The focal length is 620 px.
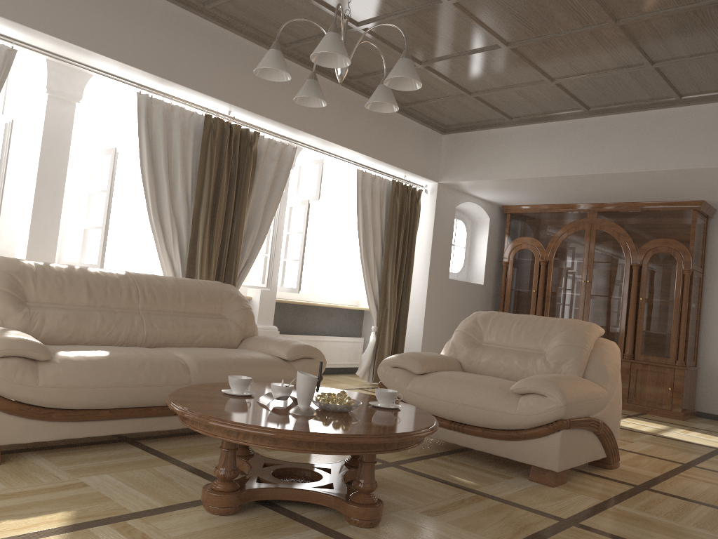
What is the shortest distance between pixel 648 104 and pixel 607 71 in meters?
0.84

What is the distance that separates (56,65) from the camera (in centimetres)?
437

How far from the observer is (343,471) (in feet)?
9.32

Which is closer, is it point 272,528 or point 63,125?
point 272,528

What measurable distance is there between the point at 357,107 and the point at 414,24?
1.56 m

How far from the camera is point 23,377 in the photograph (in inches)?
106

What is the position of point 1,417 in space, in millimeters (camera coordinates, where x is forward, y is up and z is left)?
(2676, -635, 1540)

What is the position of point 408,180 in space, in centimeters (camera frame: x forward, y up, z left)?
(683, 97, -54)

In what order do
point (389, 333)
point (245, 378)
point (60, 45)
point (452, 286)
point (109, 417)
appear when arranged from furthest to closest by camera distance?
point (452, 286) → point (389, 333) → point (60, 45) → point (109, 417) → point (245, 378)

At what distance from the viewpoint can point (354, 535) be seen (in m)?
2.30

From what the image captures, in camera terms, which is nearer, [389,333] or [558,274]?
[389,333]

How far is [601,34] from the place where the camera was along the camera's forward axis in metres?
4.36

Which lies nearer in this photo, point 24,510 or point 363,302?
point 24,510

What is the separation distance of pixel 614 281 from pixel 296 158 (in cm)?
383

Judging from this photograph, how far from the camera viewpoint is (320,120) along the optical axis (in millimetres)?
5639

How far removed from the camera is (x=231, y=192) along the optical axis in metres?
5.09

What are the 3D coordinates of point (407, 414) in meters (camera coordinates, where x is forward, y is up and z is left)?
(2.72, -0.63, -0.21)

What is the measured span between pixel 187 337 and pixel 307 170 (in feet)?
11.2

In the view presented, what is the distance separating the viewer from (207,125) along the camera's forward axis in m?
4.88

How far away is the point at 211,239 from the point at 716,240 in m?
5.53

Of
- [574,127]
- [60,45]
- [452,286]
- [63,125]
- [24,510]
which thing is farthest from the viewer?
[452,286]

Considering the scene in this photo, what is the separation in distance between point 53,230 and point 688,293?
19.8ft

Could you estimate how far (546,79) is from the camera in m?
5.22
